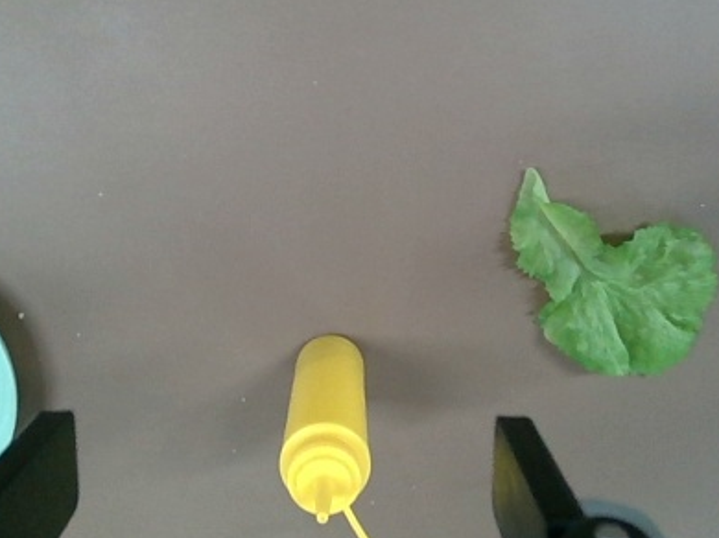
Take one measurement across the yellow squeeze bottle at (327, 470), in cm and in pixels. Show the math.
True span ≈ 4.5 cm
Opposite edges: (284, 479), (368, 462)
Span in pixels = √((368 − 284)² + (479 − 462)²) = 86 px
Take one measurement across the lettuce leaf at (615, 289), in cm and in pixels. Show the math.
True span ≈ 13.8 cm
Opposite edges: (517, 252), (701, 322)
Span in pixels = √((701 − 517)² + (322 − 252)²) = 197 px
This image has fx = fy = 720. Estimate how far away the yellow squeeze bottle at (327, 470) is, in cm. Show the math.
Depth = focal length × true span / span in pixels = 720 × 4.5 / 86 = 37.7 cm
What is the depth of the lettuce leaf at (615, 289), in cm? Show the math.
Depth = focal length × true span / span in pixels = 720 × 13.8 / 197 = 50.4 cm
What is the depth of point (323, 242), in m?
0.494
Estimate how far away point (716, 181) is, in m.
0.486
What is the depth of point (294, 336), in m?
0.504
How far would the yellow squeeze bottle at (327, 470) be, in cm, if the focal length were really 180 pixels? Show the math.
Depth = focal length × true span / span in pixels = 180 × 4.5 / 86 = 9.4 cm
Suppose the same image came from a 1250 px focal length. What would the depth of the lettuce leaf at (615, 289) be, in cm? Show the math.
Depth = focal length × true span / span in pixels = 1250 × 13.8 / 197 = 87.6 cm
